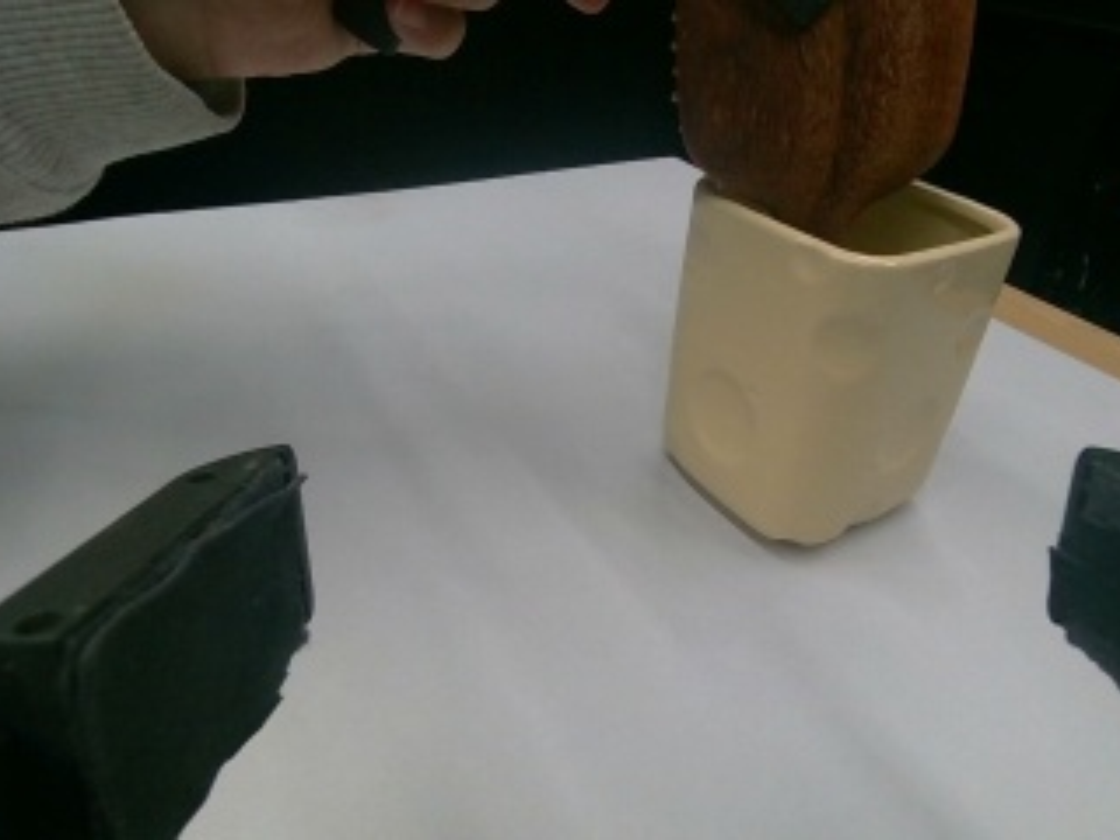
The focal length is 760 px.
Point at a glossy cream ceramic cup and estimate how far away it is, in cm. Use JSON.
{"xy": [827, 330], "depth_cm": 20.9}
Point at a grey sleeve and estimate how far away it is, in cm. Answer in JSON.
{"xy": [22, 96], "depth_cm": 21.0}
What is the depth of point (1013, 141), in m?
1.43
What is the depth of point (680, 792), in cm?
18.7
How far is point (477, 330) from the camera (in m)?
0.37
